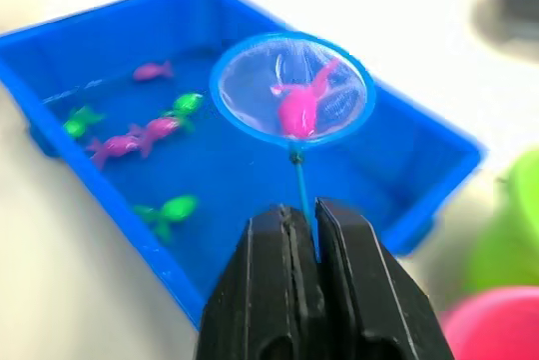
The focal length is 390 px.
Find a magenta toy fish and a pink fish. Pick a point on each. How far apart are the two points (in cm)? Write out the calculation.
Magenta toy fish: at (118, 146), depth ≈ 29.1 cm
Pink fish: at (149, 71), depth ≈ 35.2 cm
Gap across the image ≈ 7.5 cm
Depth gap = 35.2 − 29.1 = 6.1 cm
Distance = √(gap across the image² + depth gap²) = √(7.5² + 6.1²) = 9.7 cm
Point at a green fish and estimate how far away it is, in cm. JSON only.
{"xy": [180, 208], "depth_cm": 26.0}
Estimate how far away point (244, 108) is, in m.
0.172
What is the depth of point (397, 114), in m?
0.265
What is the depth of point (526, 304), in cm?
17.6
